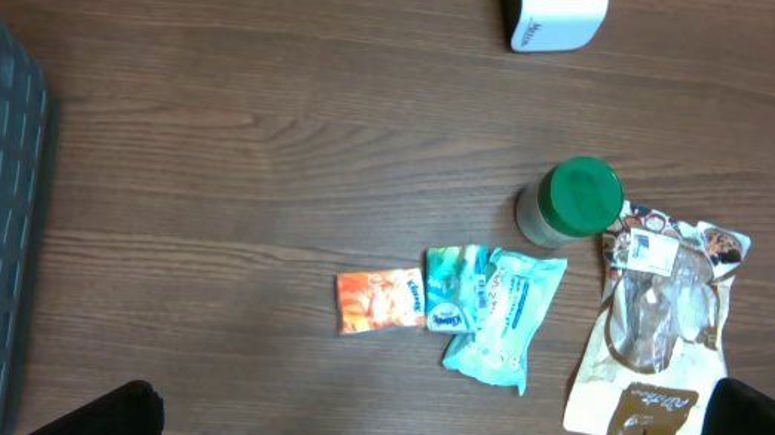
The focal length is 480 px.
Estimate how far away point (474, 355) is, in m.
0.422
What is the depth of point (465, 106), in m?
0.487
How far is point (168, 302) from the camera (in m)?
0.415
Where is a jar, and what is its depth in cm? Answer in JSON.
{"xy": [569, 207], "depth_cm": 39.4}
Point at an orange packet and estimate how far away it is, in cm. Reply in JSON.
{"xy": [380, 296], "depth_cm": 41.2}
